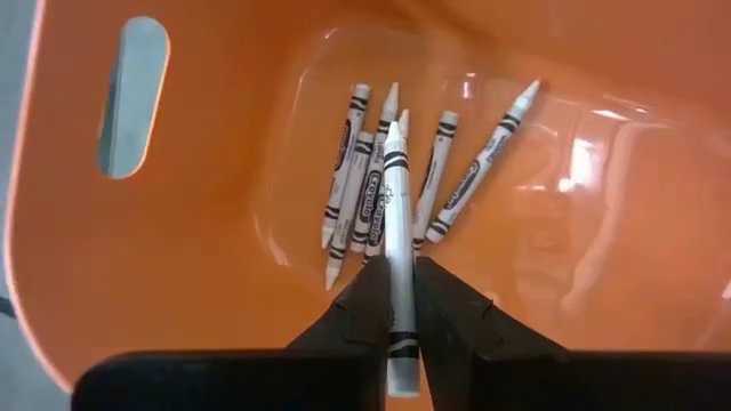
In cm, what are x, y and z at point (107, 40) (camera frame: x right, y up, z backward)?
(-8.5, 5.5, -11.9)

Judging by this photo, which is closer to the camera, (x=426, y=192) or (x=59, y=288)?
(x=59, y=288)

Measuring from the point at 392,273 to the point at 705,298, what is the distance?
16.5cm

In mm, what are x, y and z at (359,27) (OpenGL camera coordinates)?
(-5, 94, -191)

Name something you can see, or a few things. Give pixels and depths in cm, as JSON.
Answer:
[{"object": "orange bin", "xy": [206, 284], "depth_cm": 17.9}]

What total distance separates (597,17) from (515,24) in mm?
32

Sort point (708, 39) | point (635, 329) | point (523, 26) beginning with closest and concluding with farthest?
1. point (708, 39)
2. point (523, 26)
3. point (635, 329)

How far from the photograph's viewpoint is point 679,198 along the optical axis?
16.6 centimetres

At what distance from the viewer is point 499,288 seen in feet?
0.626

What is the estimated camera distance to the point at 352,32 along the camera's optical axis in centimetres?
19.3

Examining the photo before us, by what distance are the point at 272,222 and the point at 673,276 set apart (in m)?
0.206

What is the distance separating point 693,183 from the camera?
0.164m

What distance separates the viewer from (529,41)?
0.160 meters

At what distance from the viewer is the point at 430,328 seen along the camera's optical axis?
0.080 metres

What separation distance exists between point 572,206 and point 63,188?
0.211m

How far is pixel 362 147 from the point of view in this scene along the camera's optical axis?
7.76 inches

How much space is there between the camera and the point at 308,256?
0.705 ft

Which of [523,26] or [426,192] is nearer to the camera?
[523,26]
